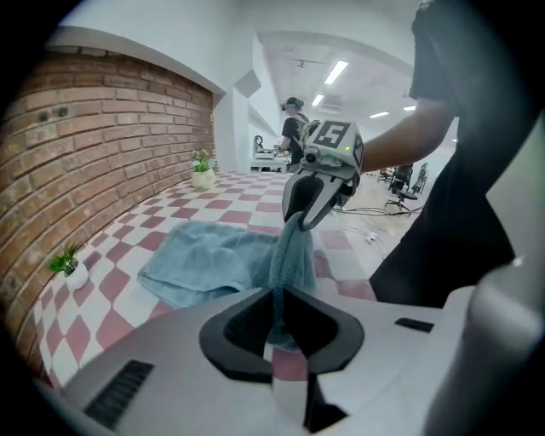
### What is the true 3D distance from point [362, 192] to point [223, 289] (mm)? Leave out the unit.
4038

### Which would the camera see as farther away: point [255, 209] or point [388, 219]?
point [388, 219]

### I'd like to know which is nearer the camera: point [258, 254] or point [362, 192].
point [258, 254]

